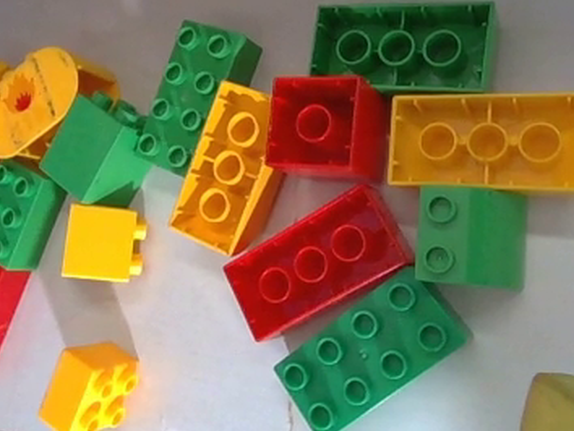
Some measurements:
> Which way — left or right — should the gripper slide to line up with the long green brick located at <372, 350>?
right
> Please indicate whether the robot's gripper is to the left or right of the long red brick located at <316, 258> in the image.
left
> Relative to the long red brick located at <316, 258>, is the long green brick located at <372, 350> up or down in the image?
down
